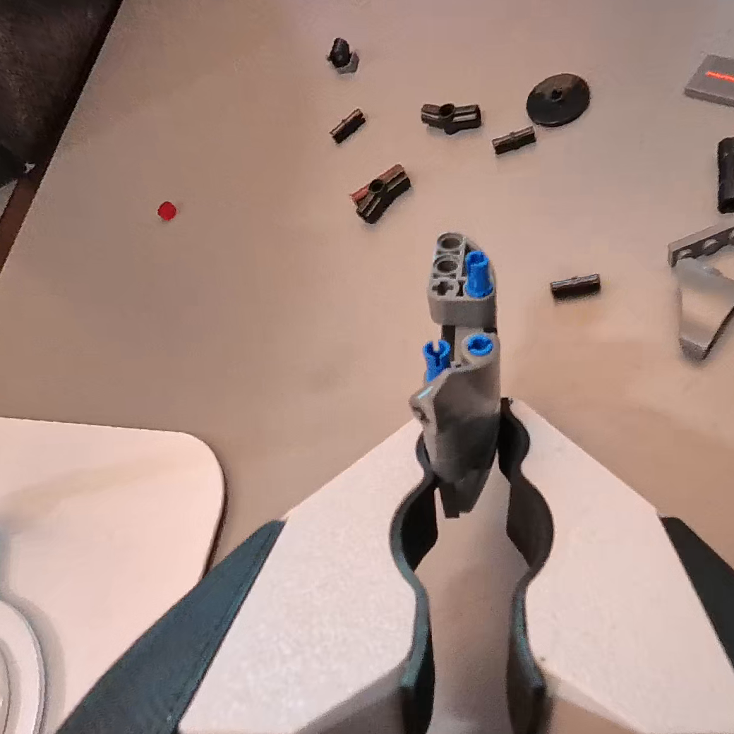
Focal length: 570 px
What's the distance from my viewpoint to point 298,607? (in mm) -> I'd say 77 mm.
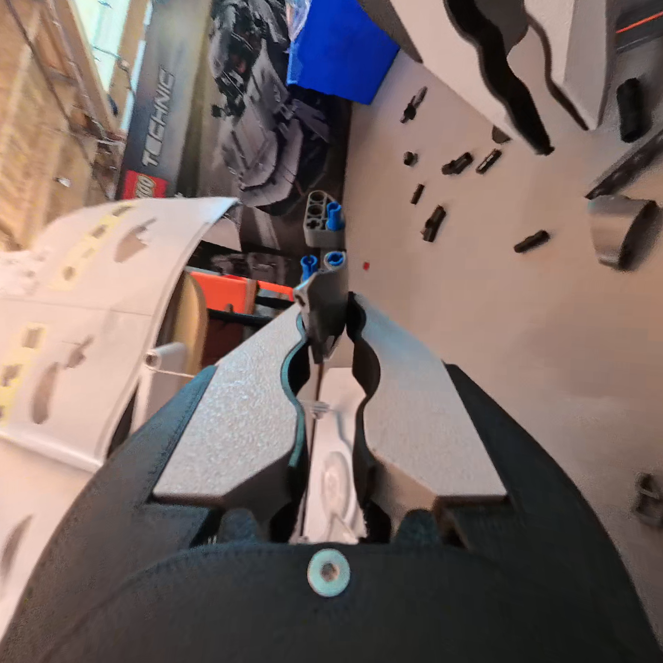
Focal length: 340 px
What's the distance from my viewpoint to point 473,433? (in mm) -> I'd say 75 mm.
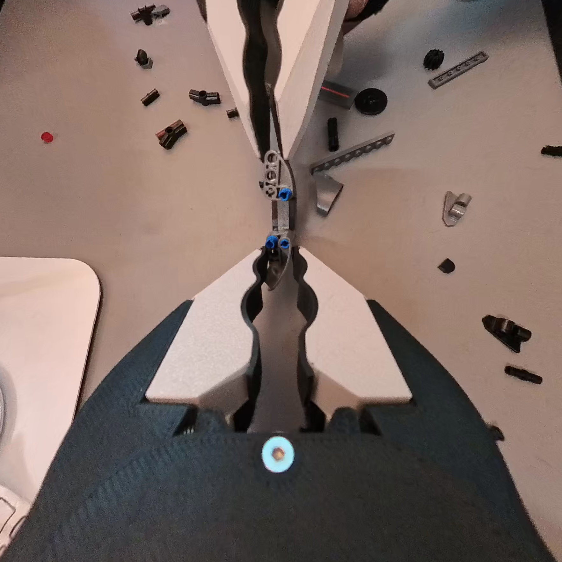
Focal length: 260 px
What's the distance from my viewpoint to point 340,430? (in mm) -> I'd say 57 mm.
